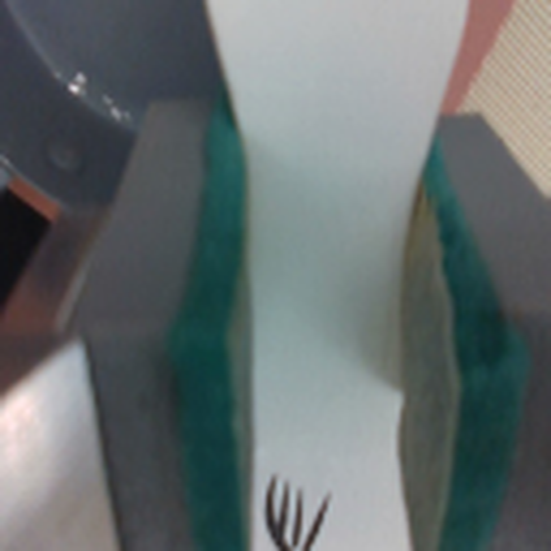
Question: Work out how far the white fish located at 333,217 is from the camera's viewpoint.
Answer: The depth is 5.8 cm.

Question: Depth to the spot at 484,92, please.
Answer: 20.7 cm.

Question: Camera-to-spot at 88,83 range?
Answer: I'd estimate 17.8 cm.

